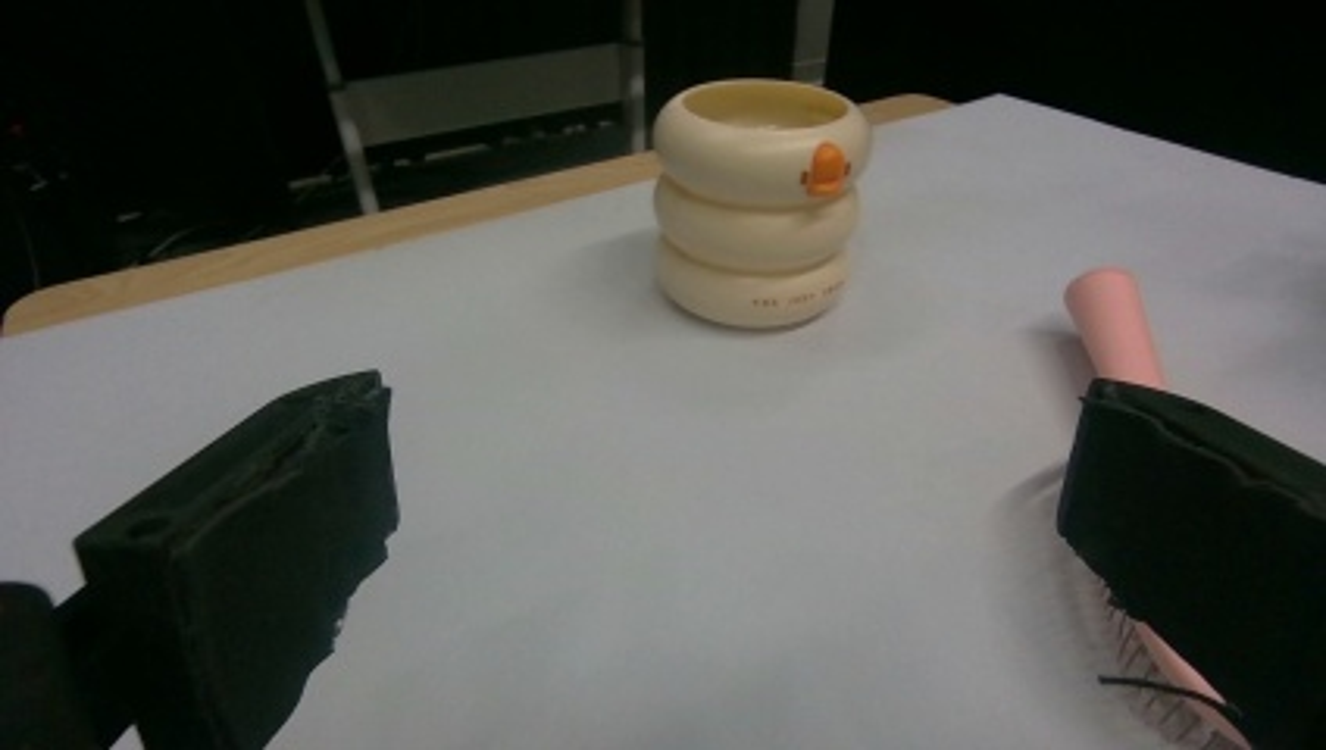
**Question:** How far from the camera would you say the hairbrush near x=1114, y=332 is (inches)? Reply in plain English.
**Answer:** The hairbrush near x=1114, y=332 sits 11.4 inches from the camera.

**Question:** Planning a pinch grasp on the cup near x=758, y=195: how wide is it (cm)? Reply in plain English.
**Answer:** In reality, the cup near x=758, y=195 is 9.6 centimetres wide.

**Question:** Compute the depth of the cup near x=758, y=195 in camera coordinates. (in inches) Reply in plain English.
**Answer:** The z-distance from the camera to the cup near x=758, y=195 is 11.5 inches.

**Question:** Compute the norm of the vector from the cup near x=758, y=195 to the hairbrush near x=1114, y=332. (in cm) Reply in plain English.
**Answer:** The segment joining the cup near x=758, y=195 and the hairbrush near x=1114, y=332 has a length of 16.4 centimetres.

